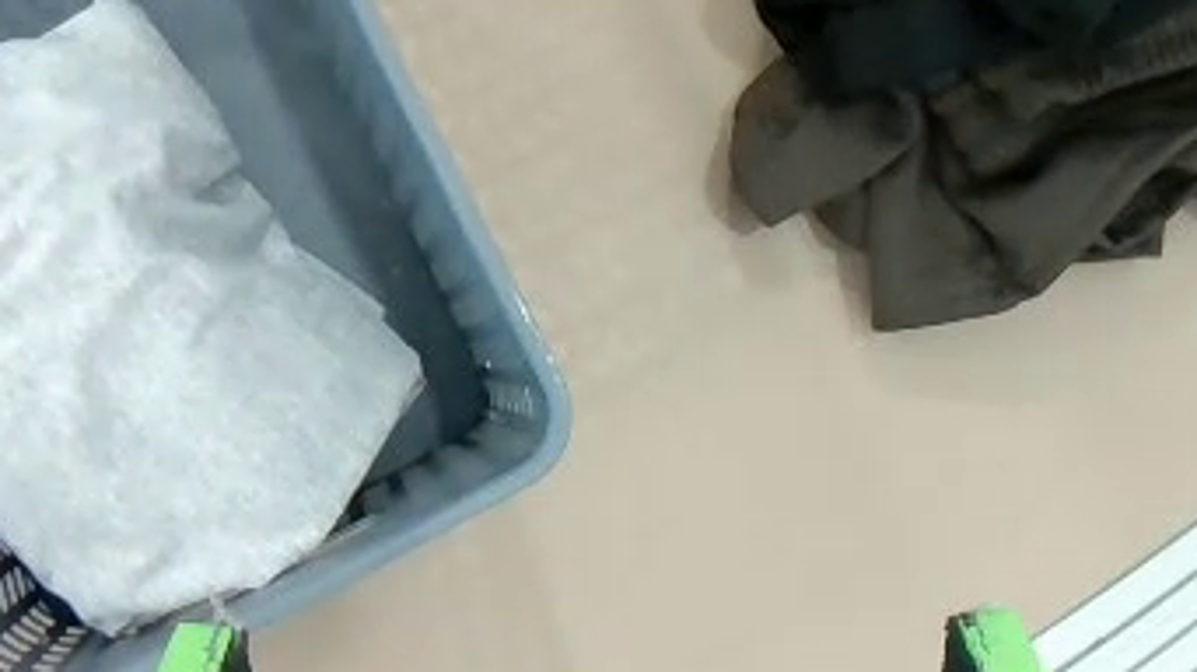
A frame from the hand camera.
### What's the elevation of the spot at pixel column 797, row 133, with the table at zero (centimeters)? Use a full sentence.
Measured up from the table, the spot at pixel column 797, row 133 is at 3.6 centimeters.

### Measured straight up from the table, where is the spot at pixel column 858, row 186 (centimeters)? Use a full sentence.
The spot at pixel column 858, row 186 is 2.0 centimeters above the table.

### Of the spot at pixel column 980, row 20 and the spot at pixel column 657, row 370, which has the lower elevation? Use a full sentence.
The one that's lower is the spot at pixel column 657, row 370.

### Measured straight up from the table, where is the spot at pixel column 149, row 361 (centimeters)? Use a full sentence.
Relative to the table, the height of the spot at pixel column 149, row 361 is 11.4 centimeters.

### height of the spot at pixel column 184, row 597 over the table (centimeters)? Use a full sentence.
Measured up from the table, the spot at pixel column 184, row 597 is at 9.9 centimeters.

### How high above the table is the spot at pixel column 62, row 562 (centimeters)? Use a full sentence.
The spot at pixel column 62, row 562 is 9.8 centimeters above the table.

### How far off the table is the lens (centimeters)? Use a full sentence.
The camera is 50.9 centimeters above the table.

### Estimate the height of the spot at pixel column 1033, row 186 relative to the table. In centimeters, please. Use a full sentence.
Relative to the table, the height of the spot at pixel column 1033, row 186 is 5.2 centimeters.

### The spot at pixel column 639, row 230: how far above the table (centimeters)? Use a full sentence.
The spot at pixel column 639, row 230 is 0.0 centimeters above the table.

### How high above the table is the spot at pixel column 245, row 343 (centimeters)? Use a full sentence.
Measured up from the table, the spot at pixel column 245, row 343 is at 9.7 centimeters.

